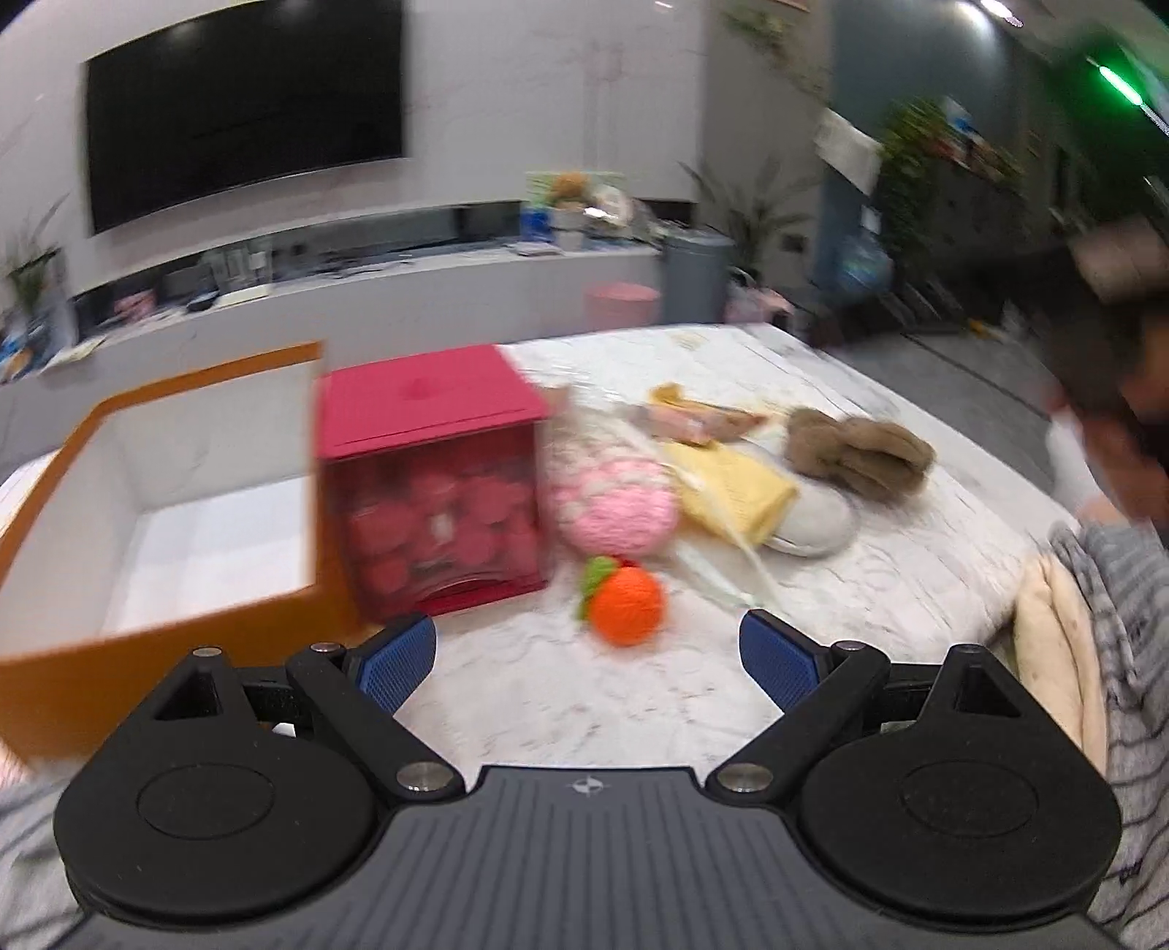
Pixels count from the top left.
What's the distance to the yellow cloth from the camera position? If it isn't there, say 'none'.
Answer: About 36.4cm.
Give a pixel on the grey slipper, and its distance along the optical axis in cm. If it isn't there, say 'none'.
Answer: x=813, y=522, 36.2cm
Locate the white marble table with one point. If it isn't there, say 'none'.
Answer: x=878, y=555
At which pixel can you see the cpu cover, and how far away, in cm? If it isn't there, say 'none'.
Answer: none
